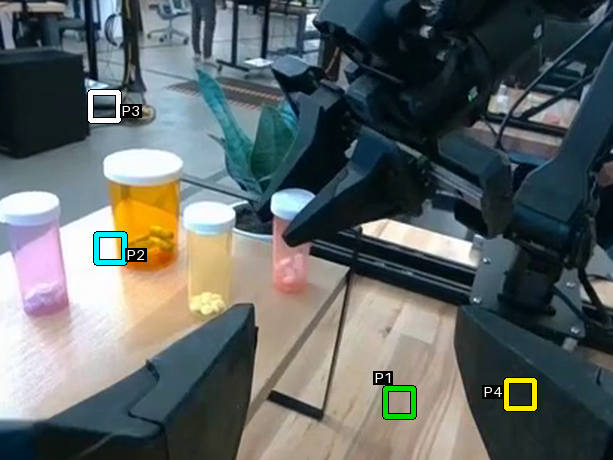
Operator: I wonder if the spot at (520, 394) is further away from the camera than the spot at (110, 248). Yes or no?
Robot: No.
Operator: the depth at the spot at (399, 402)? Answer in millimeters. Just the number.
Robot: 428
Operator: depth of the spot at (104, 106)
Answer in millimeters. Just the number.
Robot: 3909
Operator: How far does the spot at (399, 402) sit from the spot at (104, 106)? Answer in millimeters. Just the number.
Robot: 4033
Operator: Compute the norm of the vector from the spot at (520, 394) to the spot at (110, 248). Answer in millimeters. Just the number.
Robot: 303
